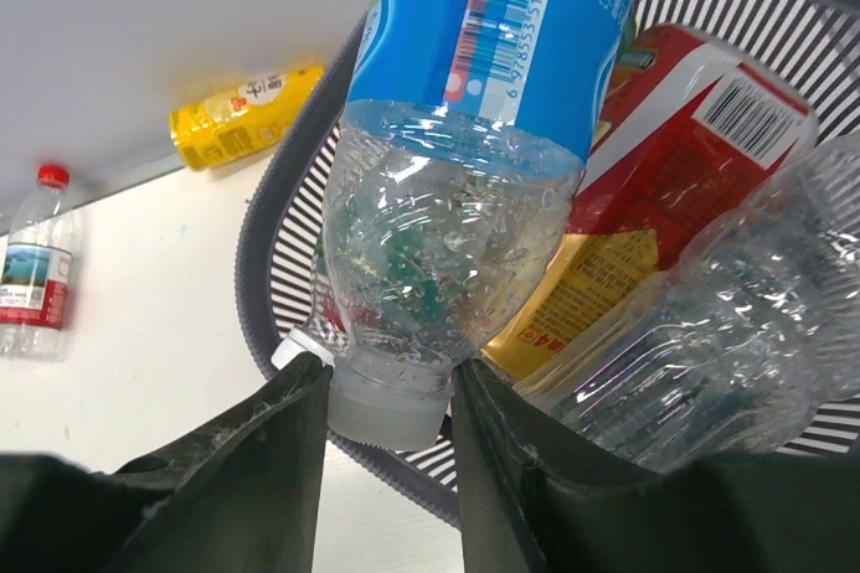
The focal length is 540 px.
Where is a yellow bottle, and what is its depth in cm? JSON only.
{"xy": [226, 127], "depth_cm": 54.1}
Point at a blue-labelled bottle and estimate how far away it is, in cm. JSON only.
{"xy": [482, 77], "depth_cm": 10.7}
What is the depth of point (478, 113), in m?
0.108
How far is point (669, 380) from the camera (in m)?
0.173
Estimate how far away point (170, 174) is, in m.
0.629
